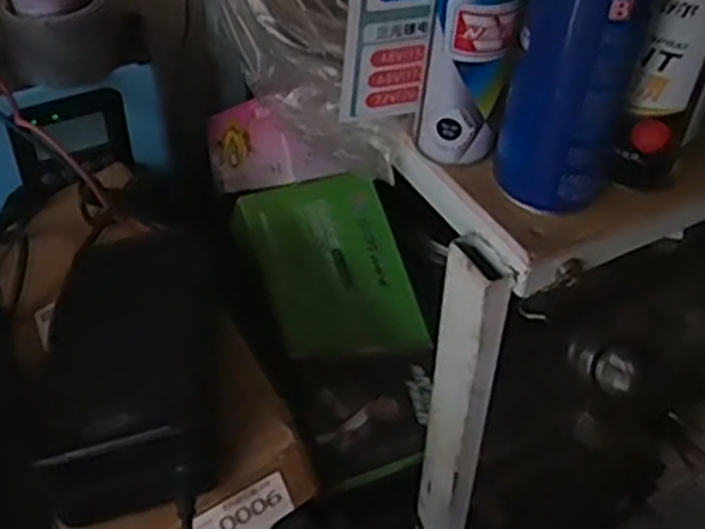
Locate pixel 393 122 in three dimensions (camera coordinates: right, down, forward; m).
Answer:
(0.027, -0.095, 0.538)

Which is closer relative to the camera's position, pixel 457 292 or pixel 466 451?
pixel 457 292

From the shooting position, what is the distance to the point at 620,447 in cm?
76.3

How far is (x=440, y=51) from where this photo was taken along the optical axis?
0.466 m

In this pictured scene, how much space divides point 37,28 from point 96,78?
0.070m

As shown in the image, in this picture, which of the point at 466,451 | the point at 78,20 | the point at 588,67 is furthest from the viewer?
the point at 78,20

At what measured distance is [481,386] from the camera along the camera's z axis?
0.534 m

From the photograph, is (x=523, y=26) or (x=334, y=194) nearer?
(x=523, y=26)

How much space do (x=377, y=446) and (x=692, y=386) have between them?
0.412 meters

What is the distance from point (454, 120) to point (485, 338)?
0.436 feet

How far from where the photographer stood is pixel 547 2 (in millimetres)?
413

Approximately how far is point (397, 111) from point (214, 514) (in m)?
0.263

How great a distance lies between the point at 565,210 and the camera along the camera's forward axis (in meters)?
0.477

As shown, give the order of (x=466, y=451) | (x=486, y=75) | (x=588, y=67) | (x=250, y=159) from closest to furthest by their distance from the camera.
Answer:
(x=588, y=67) < (x=486, y=75) < (x=466, y=451) < (x=250, y=159)

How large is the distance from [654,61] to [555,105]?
0.061m

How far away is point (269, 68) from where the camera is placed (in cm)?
56.3

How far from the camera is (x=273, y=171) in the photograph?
702 mm

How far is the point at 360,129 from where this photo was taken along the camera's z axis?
1.804 ft

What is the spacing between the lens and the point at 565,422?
73.5cm

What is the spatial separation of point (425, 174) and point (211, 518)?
241mm

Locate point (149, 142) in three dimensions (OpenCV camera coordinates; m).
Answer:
(-0.193, -0.116, 0.768)

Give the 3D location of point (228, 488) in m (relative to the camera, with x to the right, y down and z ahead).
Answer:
(-0.068, 0.121, 0.459)

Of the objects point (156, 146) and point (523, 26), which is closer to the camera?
point (523, 26)
